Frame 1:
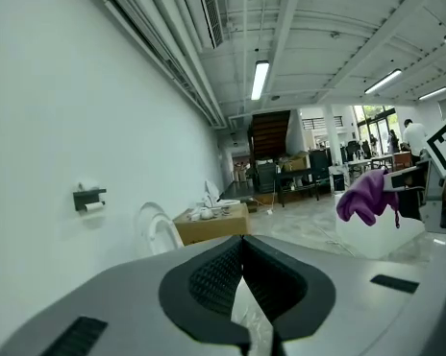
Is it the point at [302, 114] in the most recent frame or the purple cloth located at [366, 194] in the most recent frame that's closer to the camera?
purple cloth located at [366, 194] in the most recent frame

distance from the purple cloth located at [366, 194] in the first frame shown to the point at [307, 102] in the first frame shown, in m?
4.57

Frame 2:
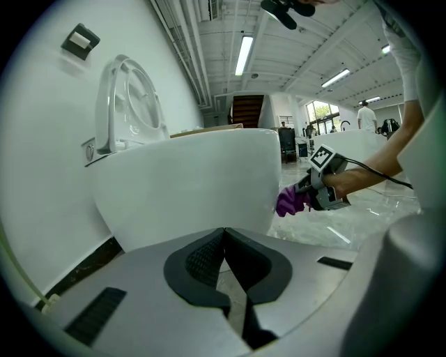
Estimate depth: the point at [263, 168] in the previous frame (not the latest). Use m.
4.00

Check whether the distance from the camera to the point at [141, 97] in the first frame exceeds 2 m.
nope

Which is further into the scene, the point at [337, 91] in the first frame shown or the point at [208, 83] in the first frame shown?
point at [337, 91] in the first frame shown

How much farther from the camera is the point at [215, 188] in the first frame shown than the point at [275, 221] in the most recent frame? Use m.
2.79

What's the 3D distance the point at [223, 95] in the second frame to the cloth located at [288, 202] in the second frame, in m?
4.04

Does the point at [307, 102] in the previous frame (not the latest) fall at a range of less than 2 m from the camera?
nope

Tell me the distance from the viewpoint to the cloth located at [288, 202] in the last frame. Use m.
0.30

